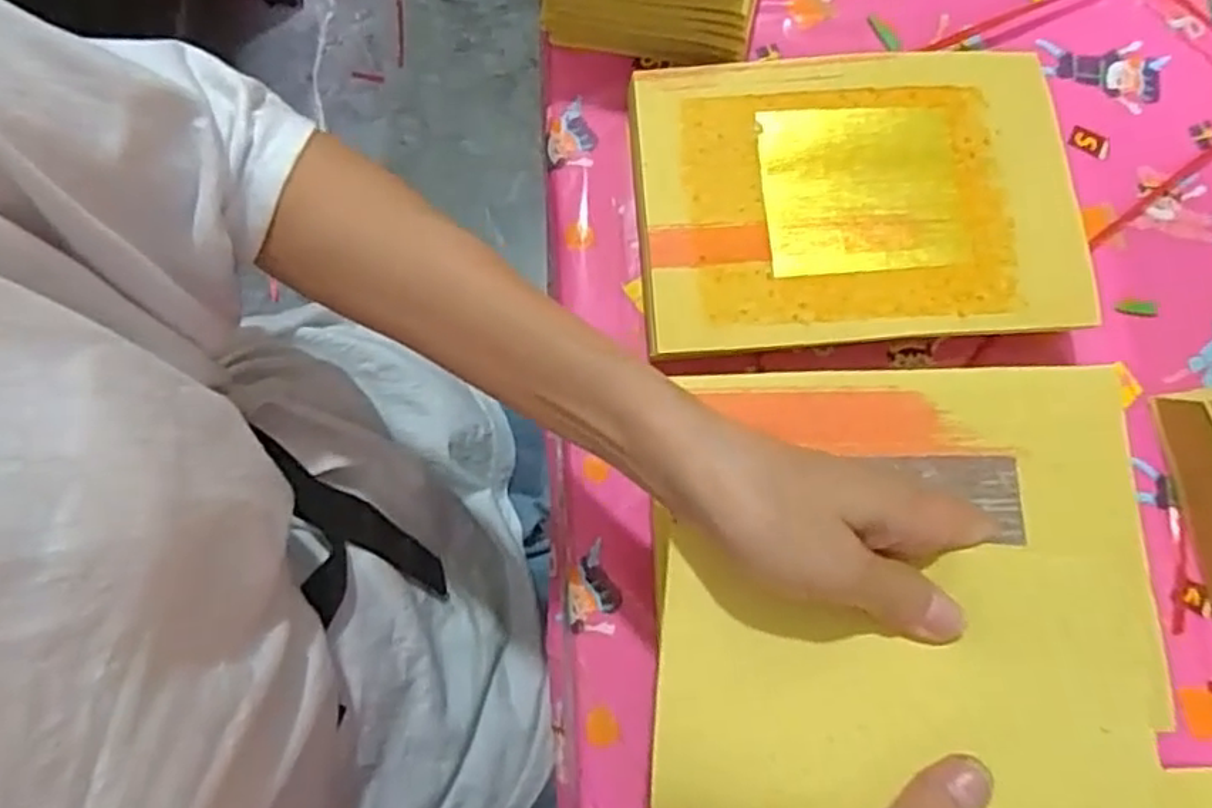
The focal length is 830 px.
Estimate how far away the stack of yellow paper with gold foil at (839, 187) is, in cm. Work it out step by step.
Endpoints: (636, 217), (1074, 187)
Physical size ≈ 23.9 cm
Apparent size = √((1074 - 636)² + (217 - 187)²) = 439 px
Depth = focal length × physical size / apparent size = 830 × 23.9 / 439 = 45.2 cm
